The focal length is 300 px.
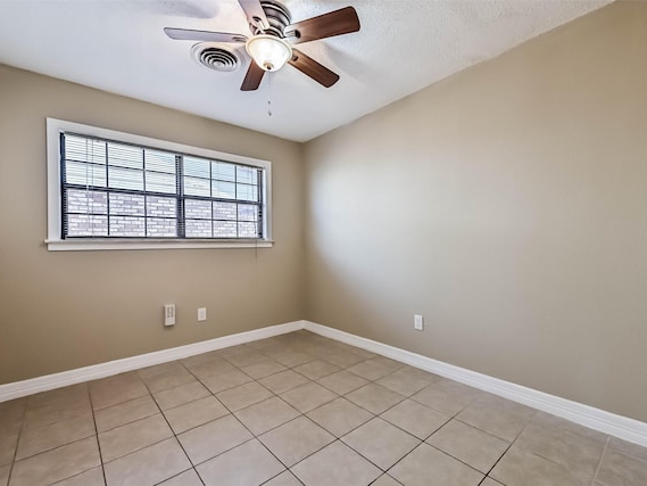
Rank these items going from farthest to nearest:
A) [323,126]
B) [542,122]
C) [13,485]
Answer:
[323,126] → [542,122] → [13,485]

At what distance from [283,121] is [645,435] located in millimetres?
3650

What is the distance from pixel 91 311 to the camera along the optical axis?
257 cm

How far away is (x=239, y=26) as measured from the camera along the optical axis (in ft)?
6.23

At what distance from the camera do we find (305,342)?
11.2 ft

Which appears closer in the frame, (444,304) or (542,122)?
(542,122)

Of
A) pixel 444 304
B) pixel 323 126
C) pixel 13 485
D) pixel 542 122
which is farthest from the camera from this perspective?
pixel 323 126

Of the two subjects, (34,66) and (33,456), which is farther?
(34,66)

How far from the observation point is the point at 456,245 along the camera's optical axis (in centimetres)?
242

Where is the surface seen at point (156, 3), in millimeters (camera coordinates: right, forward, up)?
(-933, 1718, 1337)

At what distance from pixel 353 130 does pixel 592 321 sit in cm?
264

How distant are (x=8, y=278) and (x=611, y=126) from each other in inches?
162

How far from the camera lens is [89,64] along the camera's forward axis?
2260 mm

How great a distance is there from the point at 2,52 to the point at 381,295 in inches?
135

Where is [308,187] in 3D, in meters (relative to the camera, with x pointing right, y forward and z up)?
(-0.19, 3.92, 0.72)

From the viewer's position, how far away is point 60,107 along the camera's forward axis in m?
2.46

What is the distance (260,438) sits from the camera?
68.8 inches

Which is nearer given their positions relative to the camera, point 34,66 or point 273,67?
point 273,67

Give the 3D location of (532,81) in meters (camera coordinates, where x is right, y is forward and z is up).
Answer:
(1.42, 2.01, 1.09)

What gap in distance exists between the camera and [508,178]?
84.0 inches

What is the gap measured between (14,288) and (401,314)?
10.1 feet

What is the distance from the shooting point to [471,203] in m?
2.34

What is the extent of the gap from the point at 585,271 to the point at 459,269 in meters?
0.78
